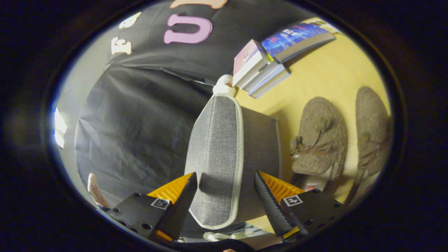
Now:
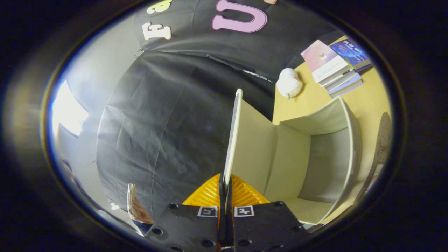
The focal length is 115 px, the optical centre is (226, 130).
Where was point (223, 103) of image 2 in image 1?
[171, 113]
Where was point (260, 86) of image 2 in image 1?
[208, 96]
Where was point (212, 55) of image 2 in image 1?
[165, 68]
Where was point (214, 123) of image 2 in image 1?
[163, 132]
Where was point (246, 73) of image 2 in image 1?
[196, 83]
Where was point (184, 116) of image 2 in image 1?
[139, 127]
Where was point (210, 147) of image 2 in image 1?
[161, 153]
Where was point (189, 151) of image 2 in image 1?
[144, 157]
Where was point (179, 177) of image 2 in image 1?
[141, 182]
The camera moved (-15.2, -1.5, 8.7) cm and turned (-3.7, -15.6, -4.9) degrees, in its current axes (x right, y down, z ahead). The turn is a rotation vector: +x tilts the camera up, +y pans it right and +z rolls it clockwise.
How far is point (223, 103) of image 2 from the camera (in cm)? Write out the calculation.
Match in image 1: (171, 113)
Lens distortion: too large to triangulate
Depth ~ 75.7 cm
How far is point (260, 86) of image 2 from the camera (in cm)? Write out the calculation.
Match in image 1: (208, 96)
Lens distortion: too large to triangulate
Depth ~ 82.8 cm
